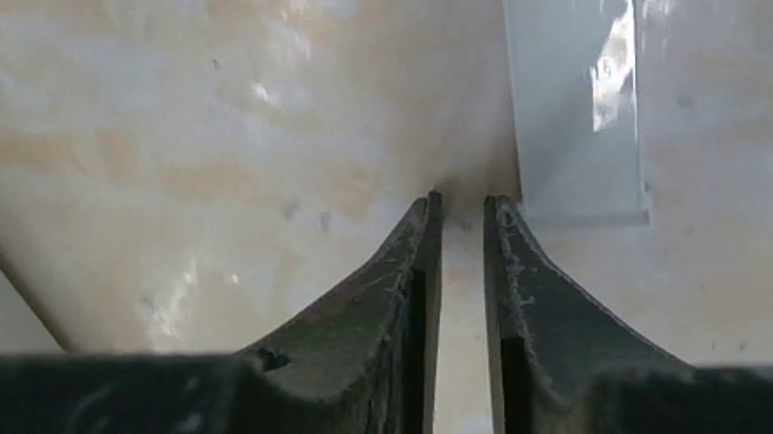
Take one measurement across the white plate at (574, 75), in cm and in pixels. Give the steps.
Actual size ≈ 2.3 cm
Opposite edges: (509, 65), (636, 62)
Size in pixels = √((636 − 509)² + (65 − 62)²) = 127 px
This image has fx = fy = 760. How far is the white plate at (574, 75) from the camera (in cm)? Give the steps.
Depth = focal length × actual size / size in pixels = 760 × 2.3 / 127 = 13.8 cm
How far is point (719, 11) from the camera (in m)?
0.133
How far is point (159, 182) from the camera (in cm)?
14.9
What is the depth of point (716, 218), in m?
0.152
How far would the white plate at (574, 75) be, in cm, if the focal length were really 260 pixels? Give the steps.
Depth = focal length × actual size / size in pixels = 260 × 2.3 / 127 = 4.7 cm
